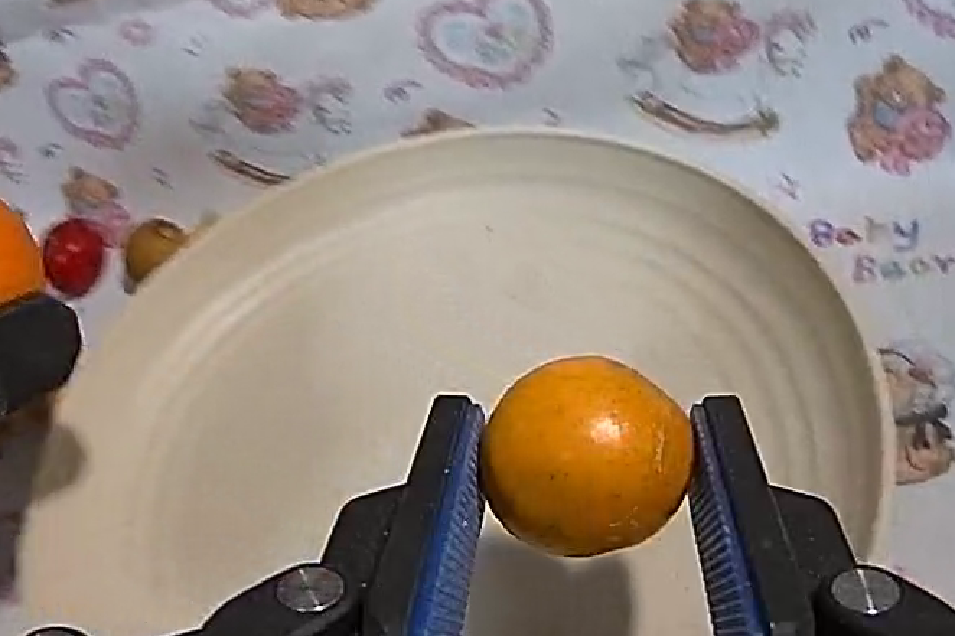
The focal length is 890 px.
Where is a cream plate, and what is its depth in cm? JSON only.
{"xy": [269, 381], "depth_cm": 21.8}
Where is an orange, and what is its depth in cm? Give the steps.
Position in the image: (582, 446)
Edges: (587, 356), (587, 555)
Size in pixels = 555 - 356 = 199 px
True size ≈ 2.6 cm
Distance = focal length × true size / size in pixels = 890 × 2.6 / 199 = 11.6 cm
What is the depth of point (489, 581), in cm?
17.0
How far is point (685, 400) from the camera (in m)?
0.195
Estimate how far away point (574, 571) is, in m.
0.169
